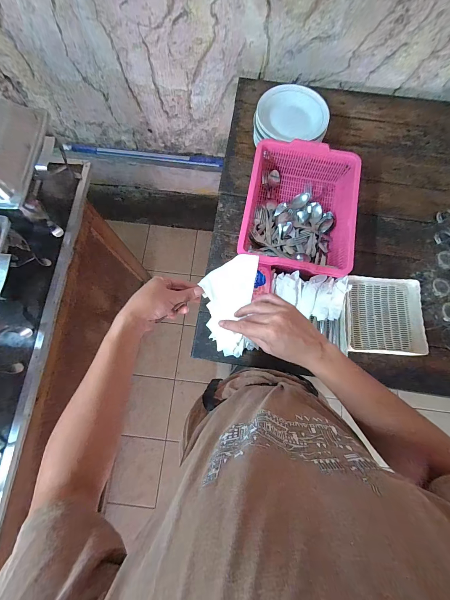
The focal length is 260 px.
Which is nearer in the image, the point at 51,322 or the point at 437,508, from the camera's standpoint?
the point at 437,508

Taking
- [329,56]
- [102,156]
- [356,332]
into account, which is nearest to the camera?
[356,332]

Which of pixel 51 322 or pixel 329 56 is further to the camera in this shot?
pixel 329 56

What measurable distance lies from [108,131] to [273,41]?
93.9 centimetres

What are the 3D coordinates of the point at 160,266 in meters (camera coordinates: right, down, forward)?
(-0.376, -0.192, 1.515)

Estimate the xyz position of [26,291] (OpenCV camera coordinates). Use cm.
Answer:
(-52.1, -2.1, 68.1)

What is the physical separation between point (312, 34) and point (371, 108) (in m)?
0.341

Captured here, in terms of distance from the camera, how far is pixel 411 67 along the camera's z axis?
0.919 metres

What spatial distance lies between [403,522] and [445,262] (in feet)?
2.545

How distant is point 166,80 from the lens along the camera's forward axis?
1102mm

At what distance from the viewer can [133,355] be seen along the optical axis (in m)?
0.415

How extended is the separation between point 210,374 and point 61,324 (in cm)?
83.9

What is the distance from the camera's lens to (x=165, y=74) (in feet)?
3.532

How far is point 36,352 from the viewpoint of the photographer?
658 mm

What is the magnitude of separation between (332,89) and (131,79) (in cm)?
83.7

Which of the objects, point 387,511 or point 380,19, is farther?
point 380,19

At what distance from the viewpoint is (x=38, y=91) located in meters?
1.234

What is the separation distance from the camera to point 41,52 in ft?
3.462

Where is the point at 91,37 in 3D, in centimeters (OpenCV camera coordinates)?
(-50.4, -99.2, 98.1)

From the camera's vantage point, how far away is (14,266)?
646 millimetres

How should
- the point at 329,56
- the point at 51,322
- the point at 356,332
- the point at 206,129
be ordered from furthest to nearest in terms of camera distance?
the point at 206,129, the point at 329,56, the point at 356,332, the point at 51,322

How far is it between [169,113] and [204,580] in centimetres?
155.0

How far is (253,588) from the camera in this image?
153 millimetres
